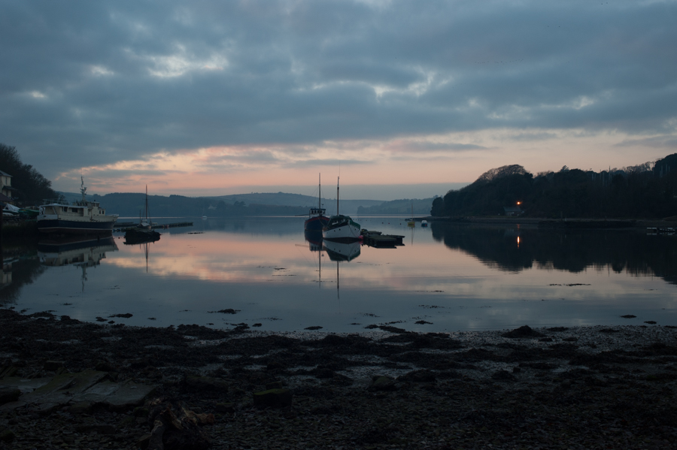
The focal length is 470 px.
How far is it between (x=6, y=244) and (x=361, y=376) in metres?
46.2

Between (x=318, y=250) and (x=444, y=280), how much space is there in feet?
65.0

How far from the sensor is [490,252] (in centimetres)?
3659

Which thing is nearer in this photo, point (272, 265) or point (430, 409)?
point (430, 409)

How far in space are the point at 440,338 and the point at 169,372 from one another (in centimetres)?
573

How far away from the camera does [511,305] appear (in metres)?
15.1

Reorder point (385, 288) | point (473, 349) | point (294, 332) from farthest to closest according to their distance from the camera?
1. point (385, 288)
2. point (294, 332)
3. point (473, 349)

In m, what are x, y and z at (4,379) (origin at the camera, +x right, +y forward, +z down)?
(-4.83, 6.74, 2.23)

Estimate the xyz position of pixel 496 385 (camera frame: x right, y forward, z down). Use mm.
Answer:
(2381, 6996, 2421)

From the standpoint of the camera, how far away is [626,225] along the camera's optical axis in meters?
78.2

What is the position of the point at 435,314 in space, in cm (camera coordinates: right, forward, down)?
(286, 1378, 265)

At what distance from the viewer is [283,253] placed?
122ft

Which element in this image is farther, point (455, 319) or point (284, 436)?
point (455, 319)

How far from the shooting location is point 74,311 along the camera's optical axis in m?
14.0

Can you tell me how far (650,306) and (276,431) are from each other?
1416 centimetres

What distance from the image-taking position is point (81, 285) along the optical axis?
1956 cm

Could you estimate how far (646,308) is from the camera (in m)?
14.5

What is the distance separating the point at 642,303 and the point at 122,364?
50.8 ft

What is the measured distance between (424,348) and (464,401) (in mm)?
3285

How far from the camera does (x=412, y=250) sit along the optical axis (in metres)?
39.7

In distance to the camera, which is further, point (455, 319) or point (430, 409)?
point (455, 319)

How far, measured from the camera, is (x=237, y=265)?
91.3ft

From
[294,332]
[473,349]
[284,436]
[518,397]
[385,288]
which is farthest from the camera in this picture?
[385,288]
